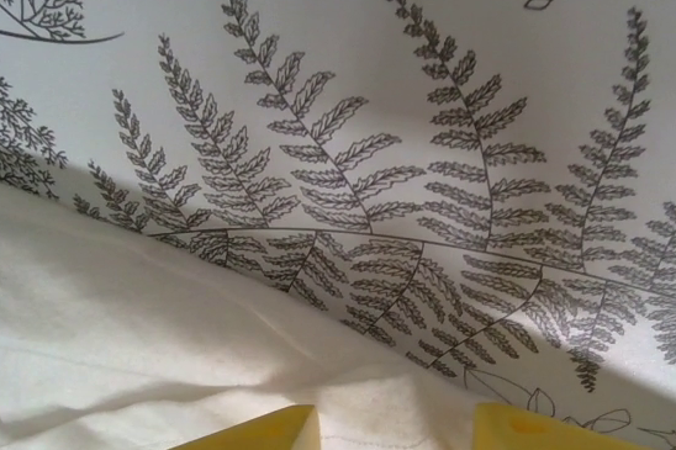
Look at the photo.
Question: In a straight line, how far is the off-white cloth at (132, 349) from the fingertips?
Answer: Measured from the fingertips, the off-white cloth at (132, 349) is 6.9 cm away.

